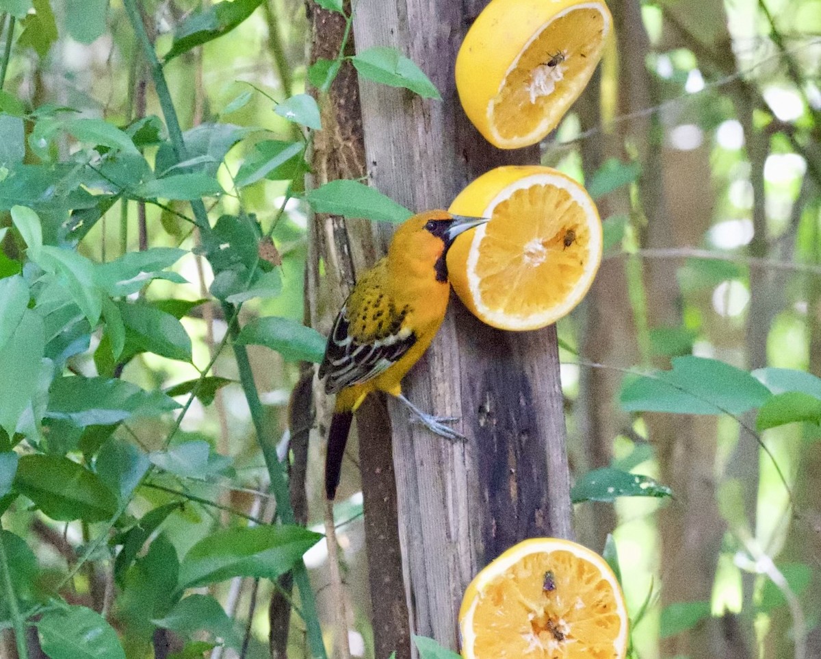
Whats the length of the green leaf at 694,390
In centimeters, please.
6.8
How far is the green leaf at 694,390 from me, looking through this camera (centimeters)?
62.3
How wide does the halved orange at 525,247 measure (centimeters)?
7.4
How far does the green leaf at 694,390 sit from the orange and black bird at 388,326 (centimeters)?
14.9
